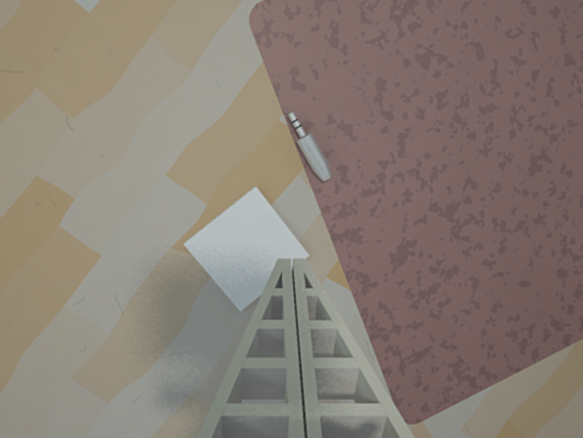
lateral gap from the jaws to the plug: 0.6 in to the right
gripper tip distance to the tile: 3.4 in
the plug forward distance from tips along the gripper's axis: 3.6 in
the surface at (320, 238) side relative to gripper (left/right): right
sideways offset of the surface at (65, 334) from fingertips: 4.3 in to the left
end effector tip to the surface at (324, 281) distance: 4.0 in
